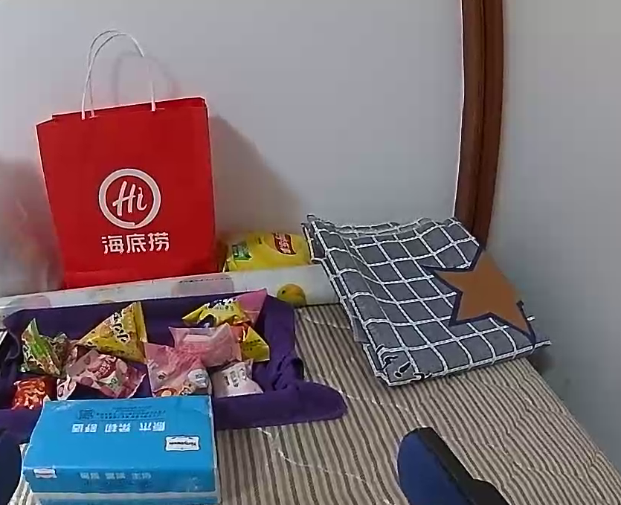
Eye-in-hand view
<question>When you look at this photo, can you tell me which of the two, point (x=426, y=149) or point (x=106, y=172), is positioned farther away from the camera that took it? Tell me briefly.</question>
<answer>Farther: point (x=426, y=149)</answer>
<question>distance from camera to point (x=287, y=17)? Tell me briefly.</question>
<answer>Roughly 630 millimetres from the viewpoint.</answer>
<question>Estimate the distance from the camera to point (x=547, y=427). Tell me briefly.</question>
<answer>The camera is 430 millimetres from point (x=547, y=427).</answer>
<question>what is distance of point (x=166, y=5) to the camera
Tell me briefly.</question>
<answer>About 576 millimetres.</answer>
